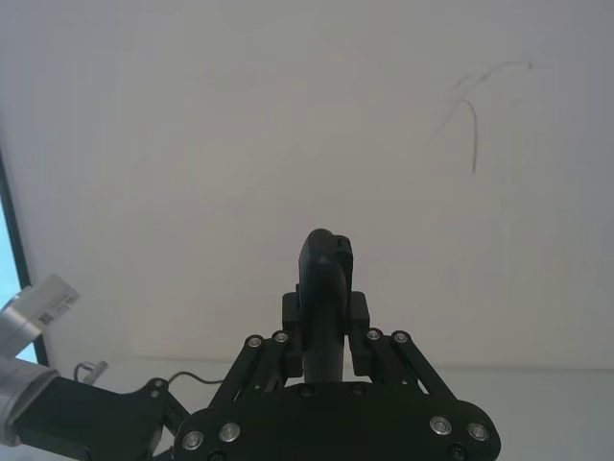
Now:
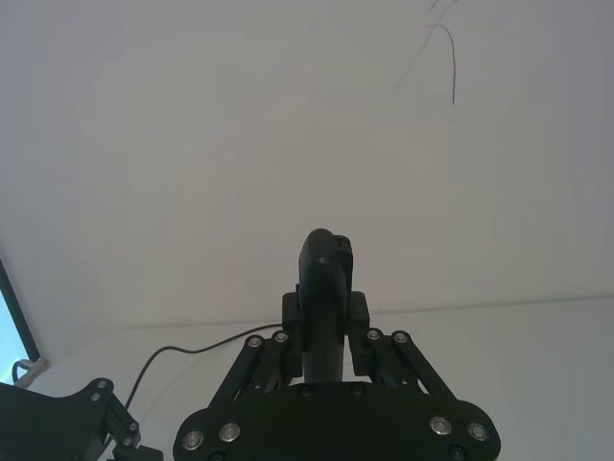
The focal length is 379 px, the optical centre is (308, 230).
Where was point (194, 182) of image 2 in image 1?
[226, 222]
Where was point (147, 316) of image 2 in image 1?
[165, 343]
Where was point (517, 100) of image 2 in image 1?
[534, 172]
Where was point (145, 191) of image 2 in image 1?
[179, 225]
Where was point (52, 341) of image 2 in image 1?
[72, 358]
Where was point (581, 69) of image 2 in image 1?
[595, 149]
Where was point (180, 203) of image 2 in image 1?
[211, 239]
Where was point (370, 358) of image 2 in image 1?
on the gripper
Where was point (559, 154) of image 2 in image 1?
[573, 224]
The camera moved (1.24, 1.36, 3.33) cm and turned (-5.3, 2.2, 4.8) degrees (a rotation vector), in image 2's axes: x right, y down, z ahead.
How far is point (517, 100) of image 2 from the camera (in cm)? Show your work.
Same point in image 1: (534, 172)
Lens distortion: small
Corrected for the turn = (534, 172) rotated by (5.3, -2.2, -4.8) degrees = (512, 119)
Shift in y = 119 - 100 = 19 px
Pixels from centre = 119 - 230 = -111 px
Depth = (focal length · move down - pixels from centre · move ahead) / shift = (379 · 1.36 - (-111) · 3.33) / 19 = (515.44 - (-369.63)) / 19 = 885.07 / 19 = 46.6 cm
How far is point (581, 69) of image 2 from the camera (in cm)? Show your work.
Same point in image 1: (595, 149)
Lens distortion: small
Corrected for the turn = (595, 149) rotated by (5.3, -2.2, -4.8) degrees = (571, 91)
Shift in y = 91 - 69 = 22 px
Pixels from centre = 91 - 230 = -139 px
Depth = (focal length · move down - pixels from centre · move ahead) / shift = (379 · 1.36 - (-139) · 3.33) / 22 = (515.44 - (-462.87)) / 22 = 978.31 / 22 = 44.5 cm
